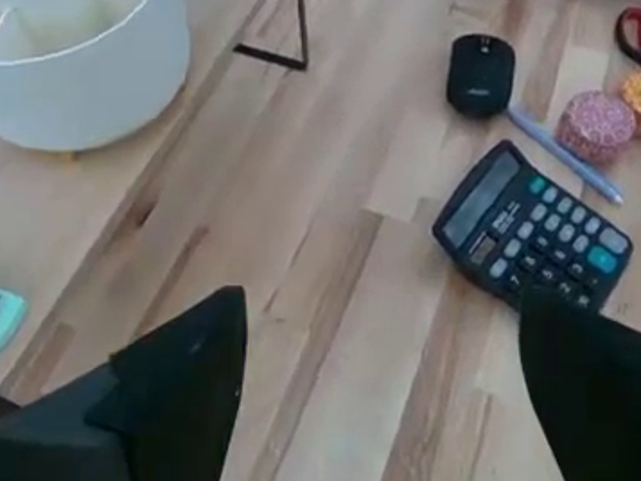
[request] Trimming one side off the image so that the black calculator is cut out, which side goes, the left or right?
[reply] Right.
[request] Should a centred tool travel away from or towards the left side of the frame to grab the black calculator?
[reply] Away from.
